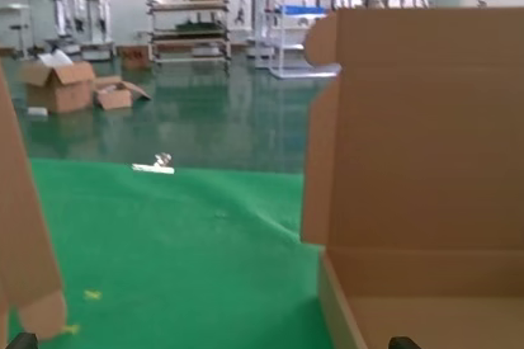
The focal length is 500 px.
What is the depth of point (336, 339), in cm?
37.6
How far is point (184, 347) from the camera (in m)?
0.40
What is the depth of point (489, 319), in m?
0.41
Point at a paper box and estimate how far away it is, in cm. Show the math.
Position in the image: (60, 90)
Endpoints: (25, 86), (91, 88)
Size in pixels = √((91 - 25)² + (88 - 86)²) = 66 px
True size ≈ 38.0 cm
Depth = focal length × true size / size in pixels = 500 × 38.0 / 66 = 287.9 cm
